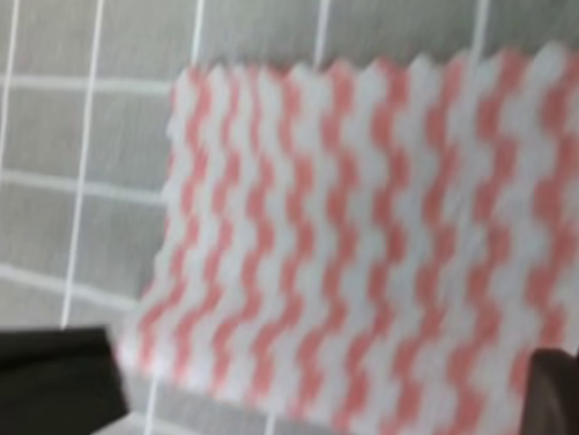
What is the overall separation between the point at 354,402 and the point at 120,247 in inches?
4.18

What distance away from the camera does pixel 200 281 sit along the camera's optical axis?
8.62 inches

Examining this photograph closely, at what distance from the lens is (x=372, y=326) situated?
18.3 centimetres

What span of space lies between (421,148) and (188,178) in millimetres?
79

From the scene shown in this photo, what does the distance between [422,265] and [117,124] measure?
0.123 metres

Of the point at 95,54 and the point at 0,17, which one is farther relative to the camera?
the point at 0,17

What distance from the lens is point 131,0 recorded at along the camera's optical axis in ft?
0.806

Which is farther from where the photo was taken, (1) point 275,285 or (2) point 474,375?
(1) point 275,285

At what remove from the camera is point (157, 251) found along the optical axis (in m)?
0.234

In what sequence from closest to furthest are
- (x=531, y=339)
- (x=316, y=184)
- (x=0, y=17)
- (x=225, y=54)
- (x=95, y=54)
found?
(x=531, y=339), (x=316, y=184), (x=225, y=54), (x=95, y=54), (x=0, y=17)

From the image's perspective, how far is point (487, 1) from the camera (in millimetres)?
180

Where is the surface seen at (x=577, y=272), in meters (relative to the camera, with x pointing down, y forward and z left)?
(0.013, 0.163, -0.067)

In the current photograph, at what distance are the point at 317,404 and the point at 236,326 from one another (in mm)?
36

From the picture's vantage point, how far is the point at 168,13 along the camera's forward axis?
0.776 feet

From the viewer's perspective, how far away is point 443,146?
18.2 cm

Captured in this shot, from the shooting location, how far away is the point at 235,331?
202mm

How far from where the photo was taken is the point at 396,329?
17.9 centimetres

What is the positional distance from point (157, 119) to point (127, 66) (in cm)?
2.4

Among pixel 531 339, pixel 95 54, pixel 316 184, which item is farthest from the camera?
pixel 95 54

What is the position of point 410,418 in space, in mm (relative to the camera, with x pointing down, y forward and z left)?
(49, 169, -30)

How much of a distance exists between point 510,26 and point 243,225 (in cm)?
9.2

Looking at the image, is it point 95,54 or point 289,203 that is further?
point 95,54

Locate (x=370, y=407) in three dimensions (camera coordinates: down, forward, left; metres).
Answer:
(0.048, 0.175, -0.020)
